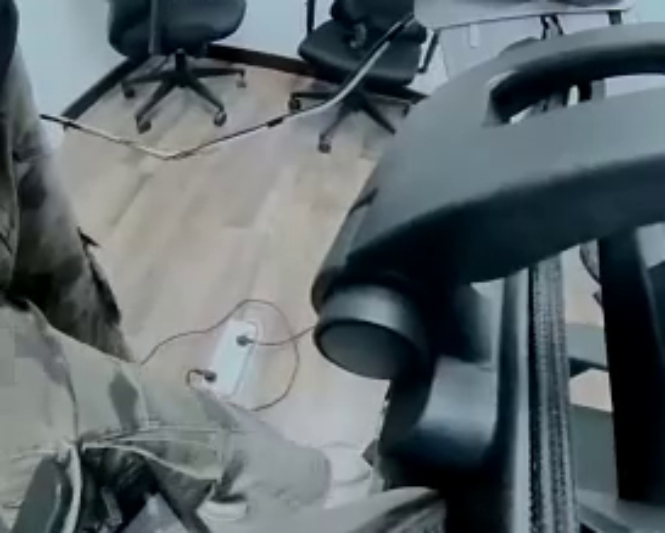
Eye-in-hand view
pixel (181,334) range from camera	49.4in
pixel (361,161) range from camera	73.3in
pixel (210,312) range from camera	51.4in
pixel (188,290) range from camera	53.5in
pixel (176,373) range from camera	46.2in
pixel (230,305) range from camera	52.1in
